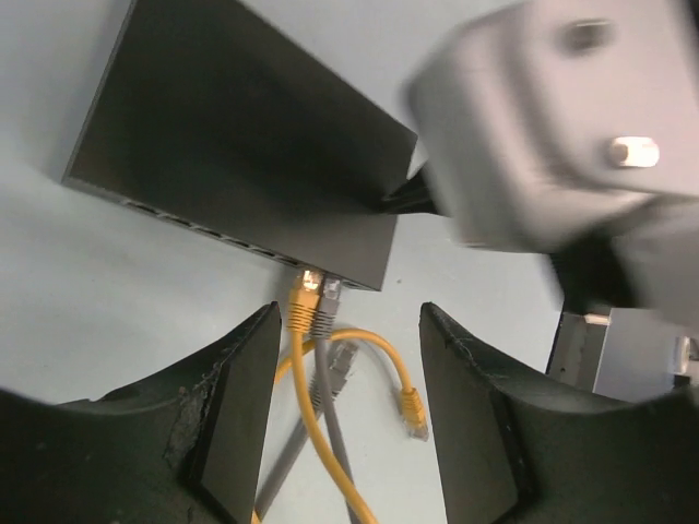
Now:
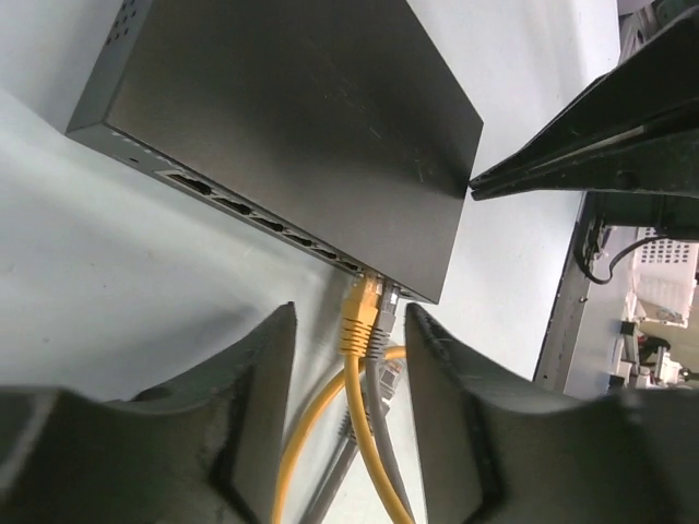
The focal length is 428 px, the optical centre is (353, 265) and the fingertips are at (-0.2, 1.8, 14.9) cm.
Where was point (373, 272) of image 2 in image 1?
[313, 267]
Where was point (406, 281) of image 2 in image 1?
[347, 273]
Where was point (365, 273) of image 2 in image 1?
[305, 267]
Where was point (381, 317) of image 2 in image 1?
[323, 301]
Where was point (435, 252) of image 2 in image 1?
[372, 250]
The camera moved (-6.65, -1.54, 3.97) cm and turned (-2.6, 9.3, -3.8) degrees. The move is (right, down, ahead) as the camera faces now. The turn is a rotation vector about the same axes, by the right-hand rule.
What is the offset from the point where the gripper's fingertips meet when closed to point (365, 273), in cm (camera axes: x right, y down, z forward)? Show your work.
In image 1: (305, 267)
Lens distortion: small
Without the rotation = (305, 267) rotated by (2.6, -9.3, 3.8) degrees = (233, 242)
Disparity in x = 233 - 365 = -132 px
Pixels from centre = 233 - 353 = -120 px
Depth = (focal length * move right - pixels from centre * move ahead) / disparity = (428 * (-6.65) - (-120) * 3.97) / (-132) = (-2846.2 - (-476.4)) / (-132) = -2369.8 / (-132) = 18.0 cm
Right of the camera = (x - centre x) * depth / focal length = (365 - 353) * 18.0 / 428 = 0.5 cm
Down from the camera = (y - centre y) * depth / focal length = (273 - 265) * 18.0 / 428 = 0.3 cm
Offset = (right, down, depth) - fingertips = (0.5, 0.3, 18.0) - (-0.2, 1.8, 14.9) = (0.7, -1.5, 3.1) cm
Between the fingers? no
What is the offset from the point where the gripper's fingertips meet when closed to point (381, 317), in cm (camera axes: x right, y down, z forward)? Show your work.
In image 1: (323, 301)
Lens distortion: small
Without the rotation = (323, 301) rotated by (2.6, -9.3, 3.8) degrees = (250, 278)
Disparity in x = 250 - 381 = -131 px
Pixels from centre = 250 - 353 = -103 px
Depth = (focal length * move right - pixels from centre * move ahead) / disparity = (428 * (-6.65) - (-103) * 3.97) / (-131) = (-2846.2 - (-408.91)) / (-131) = -2437.29 / (-131) = 18.6 cm
Right of the camera = (x - centre x) * depth / focal length = (381 - 353) * 18.6 / 428 = 1.2 cm
Down from the camera = (y - centre y) * depth / focal length = (317 - 265) * 18.6 / 428 = 2.3 cm
Offset = (right, down, depth) - fingertips = (1.2, 2.3, 18.6) - (-0.2, 1.8, 14.9) = (1.4, 0.5, 3.7) cm
Between the fingers? no
